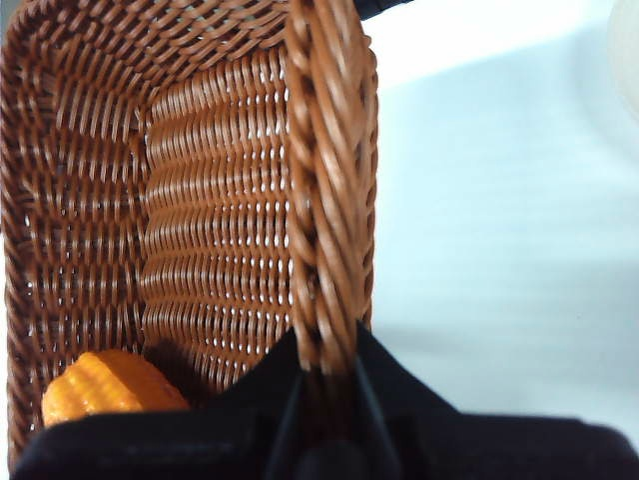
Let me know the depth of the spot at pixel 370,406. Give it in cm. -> ~8.2cm.
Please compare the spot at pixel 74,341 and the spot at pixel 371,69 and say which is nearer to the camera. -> The spot at pixel 371,69.
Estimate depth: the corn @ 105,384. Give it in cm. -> ~19.2cm.
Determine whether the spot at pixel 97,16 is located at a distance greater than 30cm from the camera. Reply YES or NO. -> NO.
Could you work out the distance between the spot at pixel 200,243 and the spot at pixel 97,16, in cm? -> ~10.9cm.
